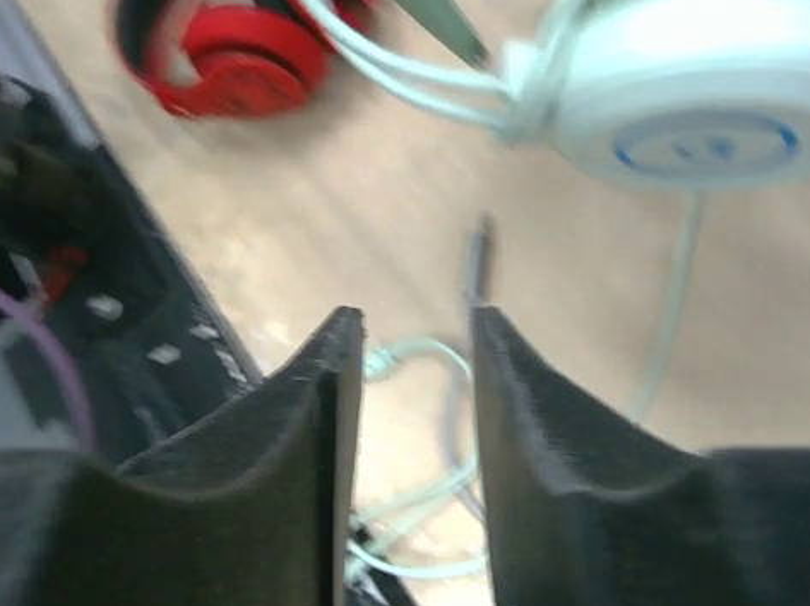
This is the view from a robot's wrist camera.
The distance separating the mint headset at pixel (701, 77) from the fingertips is 0.099 m.
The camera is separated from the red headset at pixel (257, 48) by 0.404 m.
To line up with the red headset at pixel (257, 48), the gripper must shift left.
